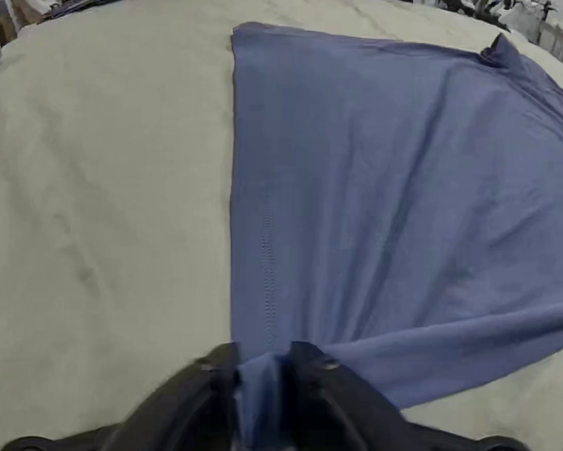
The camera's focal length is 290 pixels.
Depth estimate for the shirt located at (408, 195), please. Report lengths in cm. 19.8 cm
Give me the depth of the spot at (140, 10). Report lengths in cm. 47.2 cm
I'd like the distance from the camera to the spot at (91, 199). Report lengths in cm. 16.3 cm
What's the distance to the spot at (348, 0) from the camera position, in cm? 59.2 cm
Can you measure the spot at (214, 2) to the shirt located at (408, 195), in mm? 584 mm
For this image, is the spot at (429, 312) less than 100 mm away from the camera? no
